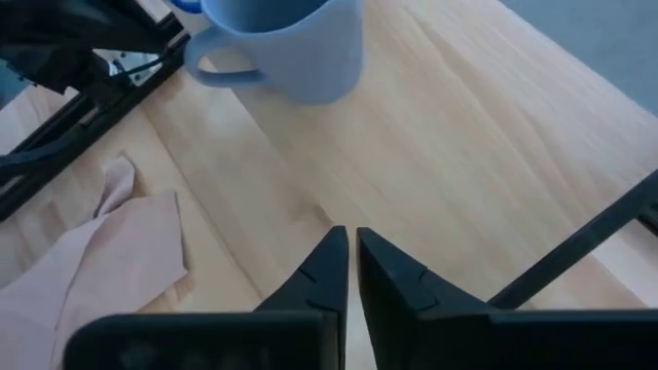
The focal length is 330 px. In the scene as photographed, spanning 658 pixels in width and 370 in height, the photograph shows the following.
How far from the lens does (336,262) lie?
0.078 metres

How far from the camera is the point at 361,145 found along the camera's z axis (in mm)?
242

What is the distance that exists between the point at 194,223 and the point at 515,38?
0.391 meters

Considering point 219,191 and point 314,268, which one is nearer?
point 314,268

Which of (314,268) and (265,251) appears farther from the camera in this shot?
(265,251)

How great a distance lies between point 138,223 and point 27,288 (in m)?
0.127

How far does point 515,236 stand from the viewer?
20.6 centimetres

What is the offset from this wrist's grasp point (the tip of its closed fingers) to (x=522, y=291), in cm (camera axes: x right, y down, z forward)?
(8.9, 3.6, 6.0)

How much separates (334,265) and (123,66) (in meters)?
0.531

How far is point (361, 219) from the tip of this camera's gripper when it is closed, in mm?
121

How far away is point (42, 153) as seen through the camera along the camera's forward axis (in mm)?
468

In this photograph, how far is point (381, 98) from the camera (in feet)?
0.808

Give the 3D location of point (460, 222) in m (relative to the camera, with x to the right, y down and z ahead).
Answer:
(0.085, 0.025, 0.214)

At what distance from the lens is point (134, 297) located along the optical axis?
0.404 m

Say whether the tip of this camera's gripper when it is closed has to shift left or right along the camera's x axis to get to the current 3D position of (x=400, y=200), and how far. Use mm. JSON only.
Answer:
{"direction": "right", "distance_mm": 38}

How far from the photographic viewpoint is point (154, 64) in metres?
0.480

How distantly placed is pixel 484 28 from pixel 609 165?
12.3 cm

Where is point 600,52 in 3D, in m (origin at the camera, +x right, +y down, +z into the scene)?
(0.945, -0.453, 1.145)

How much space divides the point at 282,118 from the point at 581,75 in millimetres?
209

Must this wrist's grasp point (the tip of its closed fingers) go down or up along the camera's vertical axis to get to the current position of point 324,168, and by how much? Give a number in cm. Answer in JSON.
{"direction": "up", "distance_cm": 3.0}

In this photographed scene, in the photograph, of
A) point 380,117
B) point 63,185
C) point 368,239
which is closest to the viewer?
point 368,239

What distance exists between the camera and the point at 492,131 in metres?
0.222

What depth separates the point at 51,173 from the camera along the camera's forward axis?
1.577ft

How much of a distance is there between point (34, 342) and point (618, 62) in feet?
5.340

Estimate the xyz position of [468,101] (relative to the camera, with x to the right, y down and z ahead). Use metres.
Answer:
(0.097, -0.057, 0.230)

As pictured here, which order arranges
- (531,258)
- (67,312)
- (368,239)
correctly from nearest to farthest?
(368,239)
(531,258)
(67,312)

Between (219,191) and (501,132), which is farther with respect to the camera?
(219,191)
